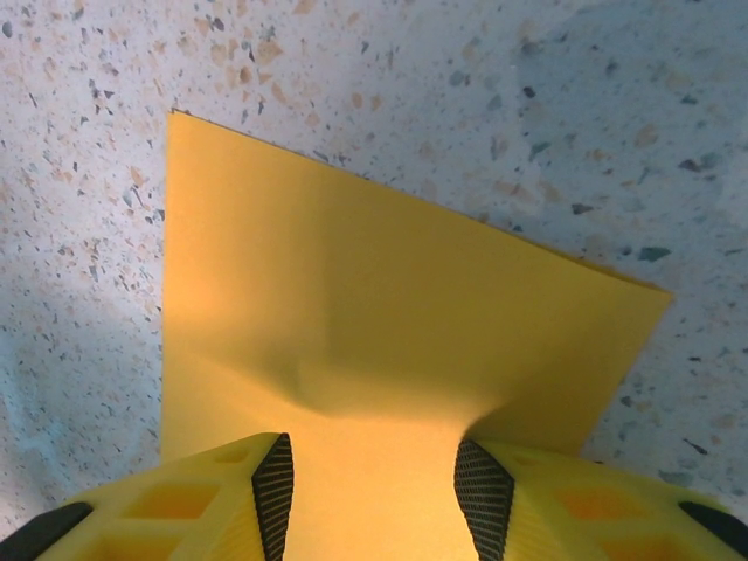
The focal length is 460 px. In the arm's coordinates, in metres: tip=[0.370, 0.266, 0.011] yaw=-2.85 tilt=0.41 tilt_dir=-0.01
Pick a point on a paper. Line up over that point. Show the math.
Paper: at (344, 314)
Going straight down, the gripper lands at: (390, 442)
Offset right in the picture ≈ -0.009 m
Offset up in the picture ≈ 0.029 m
Picture right, in the arm's axes = (cos(yaw), sin(yaw)) = (cos(-2.85), sin(-2.85)) = (-0.958, -0.287)
Picture up, in the arm's axes = (-sin(yaw), cos(yaw)) = (0.287, -0.958)
Move = offset right · picture right + offset up · picture up = -0.009 · (-0.958, -0.287) + 0.029 · (0.287, -0.958) = (0.017, -0.025) m
Goal = tip + move = (0.370, 0.266) + (0.017, -0.025) = (0.387, 0.241) m
Distance to move = √(0.017² + (-0.025)²) = 0.030 m
Already lined up (within 0.02 m)? 0.030 ≥ 0.02, so no
